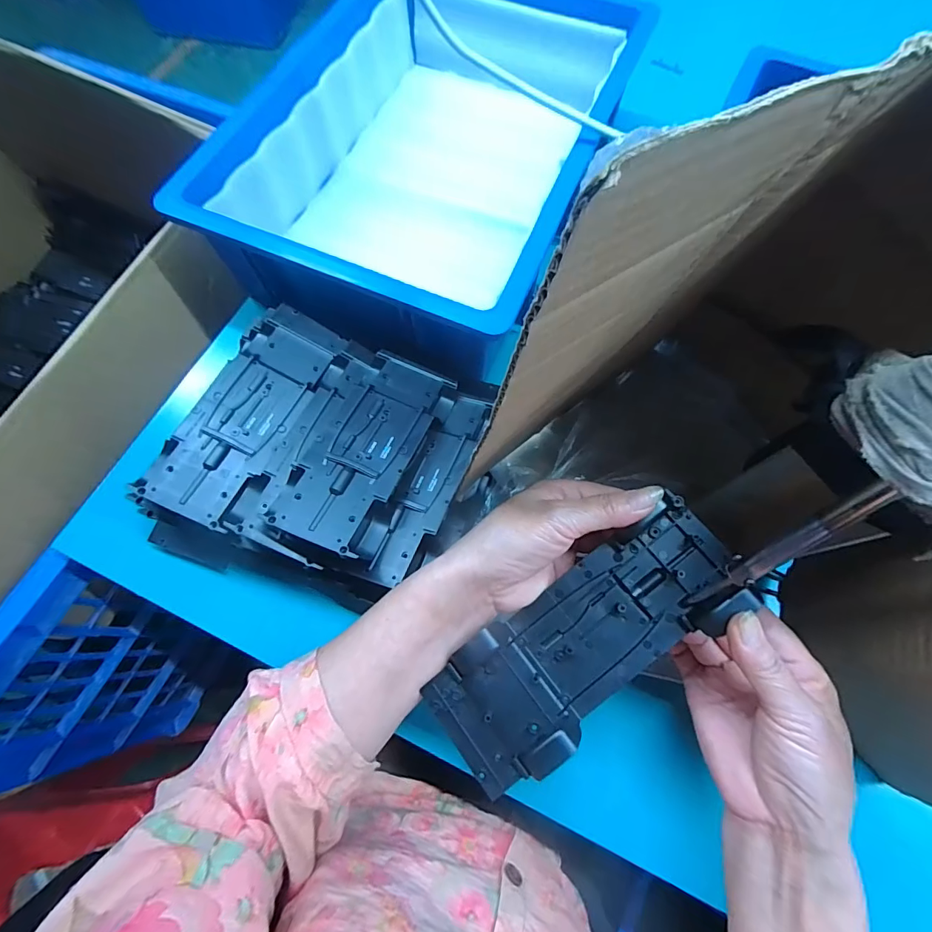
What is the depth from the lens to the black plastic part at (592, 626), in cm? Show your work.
Opposite edges: (455, 748), (718, 539)
True span across the line of sight ≈ 19.4 cm
Apparent span = √((718 - 455)² + (748 - 539)²) = 336 px
Focal length ≈ 440 px
Depth = focal length × true span / apparent span = 440 × 19.4 / 336 = 25.4 cm
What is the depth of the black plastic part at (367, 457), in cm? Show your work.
Opposite edges: (394, 358), (313, 544)
True span across the line of sight ≈ 15.3 cm
Apparent span = √((394 - 313)² + (544 - 358)²) = 203 px
Depth = focal length × true span / apparent span = 440 × 15.3 / 203 = 33.2 cm
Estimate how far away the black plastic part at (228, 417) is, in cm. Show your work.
Opposite edges: (310, 319), (174, 513)
True span across the line of sight ≈ 18.5 cm
Apparent span = √((310 - 174)² + (513 - 319)²) = 237 px
Depth = focal length × true span / apparent span = 440 × 18.5 / 237 = 34.3 cm
